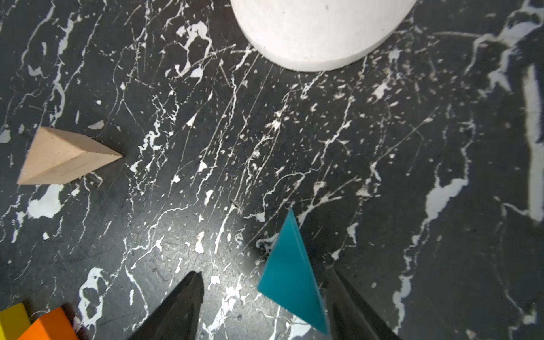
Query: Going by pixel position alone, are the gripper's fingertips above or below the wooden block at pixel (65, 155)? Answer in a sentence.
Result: In the image, the gripper's fingertips are below the wooden block at pixel (65, 155).
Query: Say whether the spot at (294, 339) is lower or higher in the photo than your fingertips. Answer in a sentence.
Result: In the photo, the spot at (294, 339) appears lower than the fingertips.
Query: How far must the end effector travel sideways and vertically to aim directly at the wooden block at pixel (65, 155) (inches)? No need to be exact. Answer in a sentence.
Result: In the plane at right angles to the fingers, the tool must move to align with the wooden block at pixel (65, 155) by 5 inches to the left and 2 inches up.
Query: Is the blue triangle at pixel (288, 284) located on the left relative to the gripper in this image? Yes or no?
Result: No.
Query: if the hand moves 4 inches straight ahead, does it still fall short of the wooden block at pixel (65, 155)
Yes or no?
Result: No.
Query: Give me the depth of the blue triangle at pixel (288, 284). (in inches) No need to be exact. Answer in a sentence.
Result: The blue triangle at pixel (288, 284) lies at roughly 4 inches from the camera.
